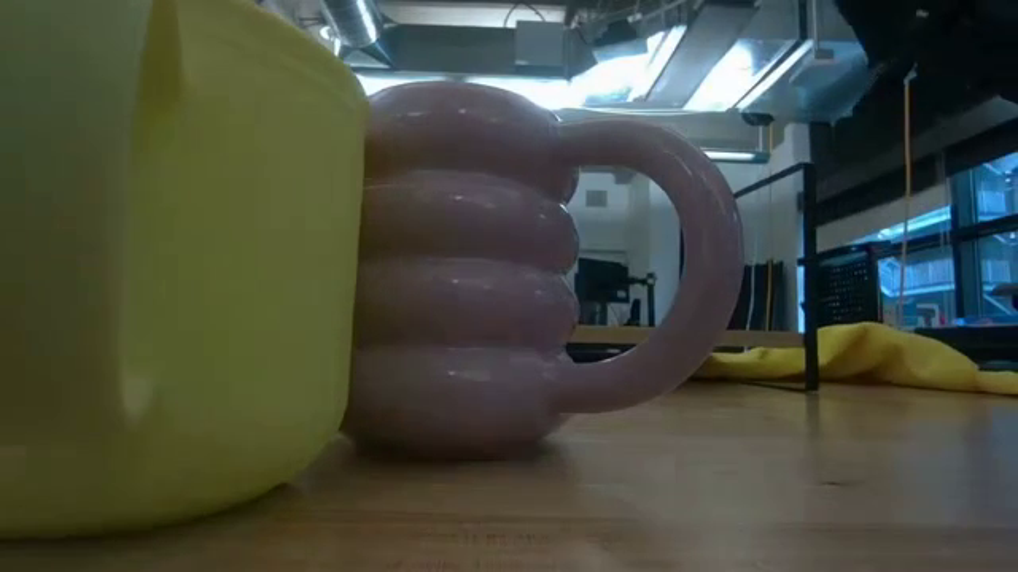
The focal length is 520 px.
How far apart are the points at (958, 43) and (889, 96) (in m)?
0.066
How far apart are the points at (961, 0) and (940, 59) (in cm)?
4.0
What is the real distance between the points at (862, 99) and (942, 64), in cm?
6.5
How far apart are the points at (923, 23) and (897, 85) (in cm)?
4.8
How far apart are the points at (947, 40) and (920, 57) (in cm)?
3.5
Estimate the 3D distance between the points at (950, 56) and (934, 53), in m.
0.011
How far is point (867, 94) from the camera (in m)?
0.459
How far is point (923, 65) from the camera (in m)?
0.412
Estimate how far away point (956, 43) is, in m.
0.386
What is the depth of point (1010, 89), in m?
0.388
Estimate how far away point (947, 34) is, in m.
0.384
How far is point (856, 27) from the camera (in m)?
0.433
